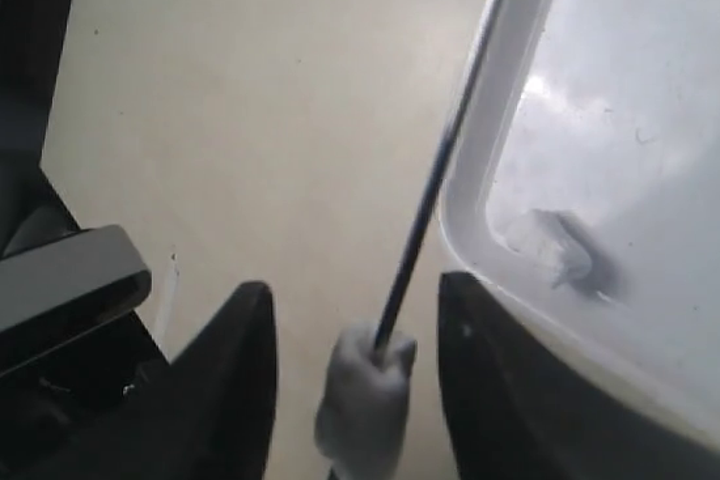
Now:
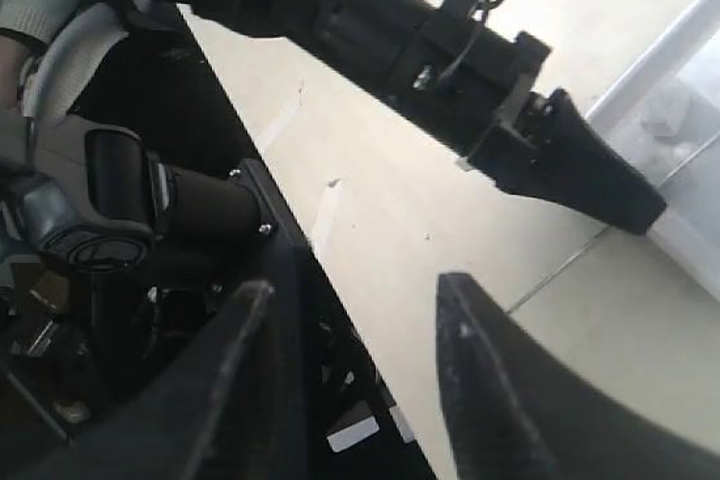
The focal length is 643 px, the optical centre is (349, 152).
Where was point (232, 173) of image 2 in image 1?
[123, 387]
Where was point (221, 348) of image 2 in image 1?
on the gripper
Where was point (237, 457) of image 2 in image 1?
on the gripper
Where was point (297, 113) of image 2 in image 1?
[176, 282]
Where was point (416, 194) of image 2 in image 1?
[308, 351]
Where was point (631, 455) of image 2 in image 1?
on the gripper
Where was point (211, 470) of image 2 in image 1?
on the gripper
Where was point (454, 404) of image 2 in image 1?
on the gripper
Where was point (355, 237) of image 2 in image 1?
hidden
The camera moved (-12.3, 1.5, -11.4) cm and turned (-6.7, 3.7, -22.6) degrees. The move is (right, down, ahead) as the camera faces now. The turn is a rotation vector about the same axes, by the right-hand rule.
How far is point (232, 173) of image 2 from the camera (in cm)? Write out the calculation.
In image 1: (123, 387)
Lens distortion: small
With the camera's turn undone = (123, 387) rotated by (6.7, -3.7, 22.6) degrees = (24, 201)
Disparity in x = 24 − 232 = -208 px
Pixels from centre = 24 − 349 = -325 px
Depth = (focal length × move right − pixels from centre × move ahead) / disparity = (643 × (-12.3) − (-325) × (-11.4)) / (-208) = (-7908.9 − 3705) / (-208) = -11613.9 / (-208) = 55.8 cm
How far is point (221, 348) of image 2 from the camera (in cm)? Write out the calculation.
In image 1: it moves with the camera, so can't triangulate
Estimated depth ≈ 9.1 cm
